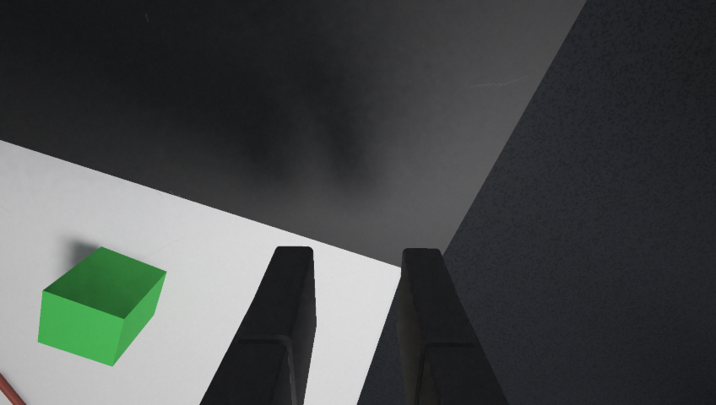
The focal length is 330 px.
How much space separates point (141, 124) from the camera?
0.126m

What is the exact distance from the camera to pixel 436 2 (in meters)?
0.106

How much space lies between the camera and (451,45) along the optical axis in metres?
0.111

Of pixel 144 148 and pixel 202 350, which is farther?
pixel 202 350

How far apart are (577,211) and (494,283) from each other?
12.76 inches

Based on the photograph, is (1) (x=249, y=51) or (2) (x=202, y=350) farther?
(2) (x=202, y=350)

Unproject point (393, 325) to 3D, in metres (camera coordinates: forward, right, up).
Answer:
(1.167, 0.122, -0.428)

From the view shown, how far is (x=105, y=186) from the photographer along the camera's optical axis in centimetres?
13.8

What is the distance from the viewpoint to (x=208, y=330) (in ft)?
0.562

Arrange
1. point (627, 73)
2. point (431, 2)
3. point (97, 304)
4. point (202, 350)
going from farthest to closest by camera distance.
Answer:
point (627, 73), point (202, 350), point (97, 304), point (431, 2)

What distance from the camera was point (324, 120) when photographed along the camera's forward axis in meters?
0.123

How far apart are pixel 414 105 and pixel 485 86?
0.082ft

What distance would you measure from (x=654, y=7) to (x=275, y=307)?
1.058 metres

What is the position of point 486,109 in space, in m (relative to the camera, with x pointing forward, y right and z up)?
(0.120, 0.046, 0.033)

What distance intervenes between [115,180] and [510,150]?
3.002 feet

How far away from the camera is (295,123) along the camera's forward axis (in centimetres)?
12.4

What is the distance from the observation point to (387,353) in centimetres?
122.6
